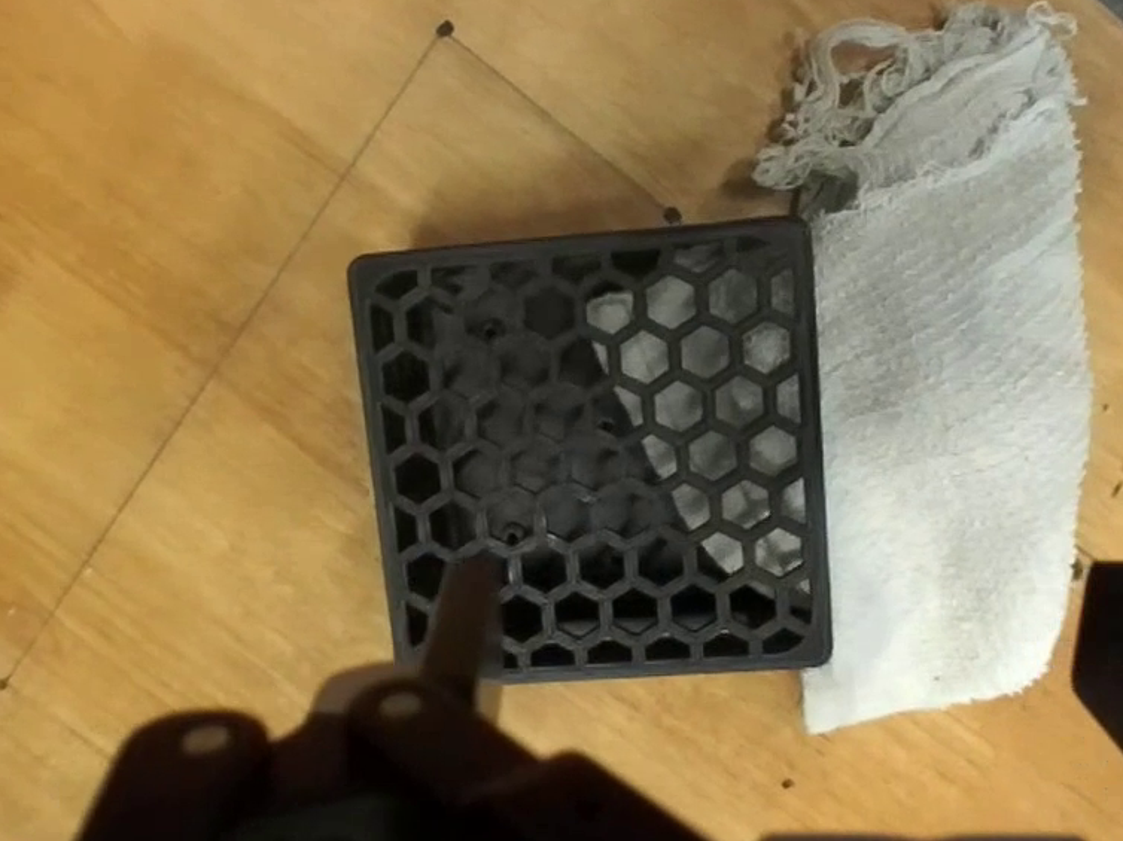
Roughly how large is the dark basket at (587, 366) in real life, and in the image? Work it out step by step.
Real span ≈ 13.4 cm
Opposite edges: (373, 478), (820, 439)
Span in pixels = √((820 - 373)² + (478 - 439)²) = 449 px
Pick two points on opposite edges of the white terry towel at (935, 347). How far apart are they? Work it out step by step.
Real span ≈ 22.3 cm
Opposite edges: (906, 30), (968, 700)
Span in pixels = √((968 - 906)² + (700 - 30)²) = 673 px
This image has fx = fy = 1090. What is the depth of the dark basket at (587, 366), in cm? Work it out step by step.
Distance = focal length × real span / span in pixels = 1090 × 13.4 / 449 = 32.5 cm
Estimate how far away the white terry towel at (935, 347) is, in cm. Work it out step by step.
Distance = focal length × real span / span in pixels = 1090 × 22.3 / 673 = 36.1 cm
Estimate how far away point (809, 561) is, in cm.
32.8
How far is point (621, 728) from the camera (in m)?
0.426
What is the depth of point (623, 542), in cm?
33.0
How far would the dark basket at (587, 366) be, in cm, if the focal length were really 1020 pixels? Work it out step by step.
Distance = focal length × real span / span in pixels = 1020 × 13.4 / 449 = 30.4 cm
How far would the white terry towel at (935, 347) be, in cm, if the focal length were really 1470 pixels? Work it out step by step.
Distance = focal length × real span / span in pixels = 1470 × 22.3 / 673 = 48.7 cm
